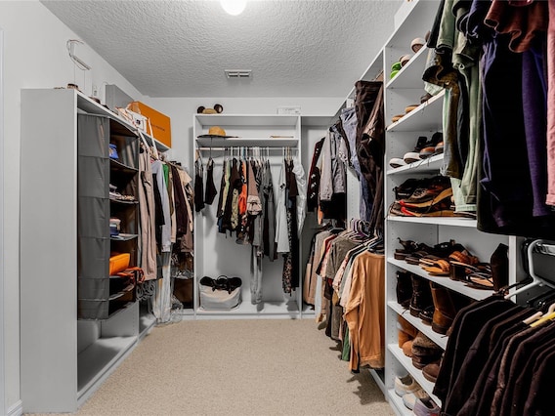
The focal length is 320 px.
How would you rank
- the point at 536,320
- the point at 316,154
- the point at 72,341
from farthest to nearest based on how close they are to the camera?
the point at 316,154, the point at 72,341, the point at 536,320

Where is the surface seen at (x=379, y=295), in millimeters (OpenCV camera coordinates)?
(619, 531, 1922)

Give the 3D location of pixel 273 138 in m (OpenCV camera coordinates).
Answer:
(-0.05, -0.74, 3.33)

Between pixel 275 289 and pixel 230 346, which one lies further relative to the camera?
pixel 275 289

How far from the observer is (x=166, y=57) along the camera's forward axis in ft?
8.77

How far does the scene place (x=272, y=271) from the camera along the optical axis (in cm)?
367

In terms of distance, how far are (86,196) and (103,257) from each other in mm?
367

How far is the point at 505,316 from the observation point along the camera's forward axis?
850 millimetres

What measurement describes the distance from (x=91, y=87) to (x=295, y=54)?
1.69m

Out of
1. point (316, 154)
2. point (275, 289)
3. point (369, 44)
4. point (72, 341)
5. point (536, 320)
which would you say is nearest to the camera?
point (536, 320)

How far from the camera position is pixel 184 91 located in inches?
135

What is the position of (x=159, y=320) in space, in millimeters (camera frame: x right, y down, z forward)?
(-1158, 1109, 3083)

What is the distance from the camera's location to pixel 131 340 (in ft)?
8.52

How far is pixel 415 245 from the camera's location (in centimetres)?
178

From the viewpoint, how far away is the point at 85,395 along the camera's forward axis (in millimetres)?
1856

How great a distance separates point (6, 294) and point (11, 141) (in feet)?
2.68

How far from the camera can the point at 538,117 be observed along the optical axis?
690mm

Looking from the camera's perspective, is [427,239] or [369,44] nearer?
[427,239]

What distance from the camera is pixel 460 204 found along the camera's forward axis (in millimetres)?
989

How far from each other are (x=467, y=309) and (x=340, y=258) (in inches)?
51.5

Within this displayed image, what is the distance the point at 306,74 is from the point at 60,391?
120 inches

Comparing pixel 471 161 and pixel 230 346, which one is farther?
pixel 230 346

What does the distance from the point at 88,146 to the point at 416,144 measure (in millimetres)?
1898
